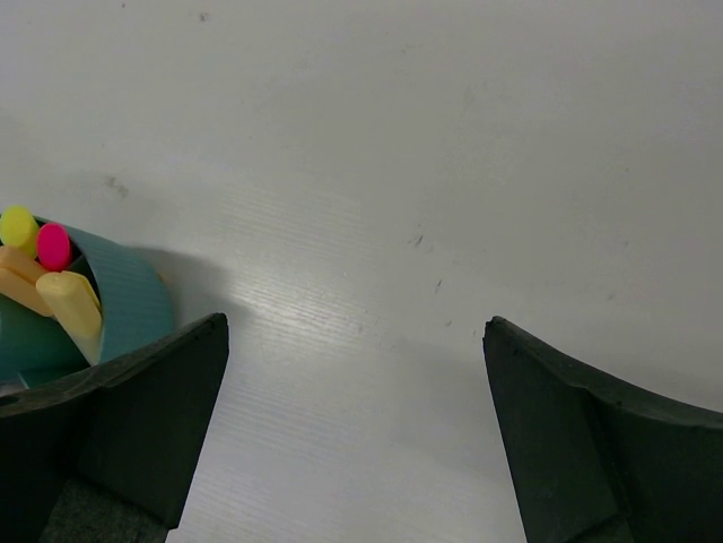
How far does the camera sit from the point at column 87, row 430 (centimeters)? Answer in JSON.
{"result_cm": 7.7}
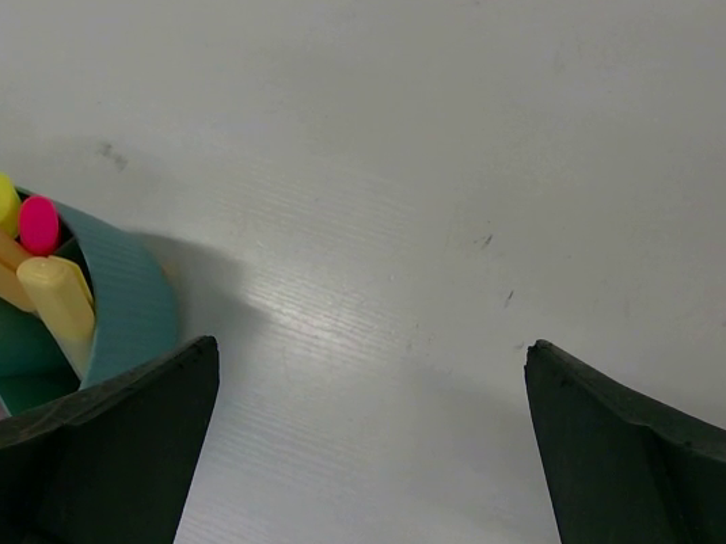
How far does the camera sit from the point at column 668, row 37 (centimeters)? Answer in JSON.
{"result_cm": 31.8}
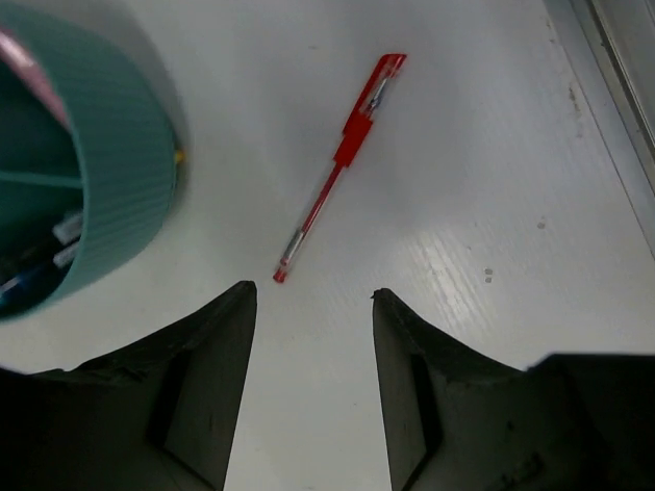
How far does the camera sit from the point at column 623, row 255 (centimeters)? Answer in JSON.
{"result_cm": 22.7}
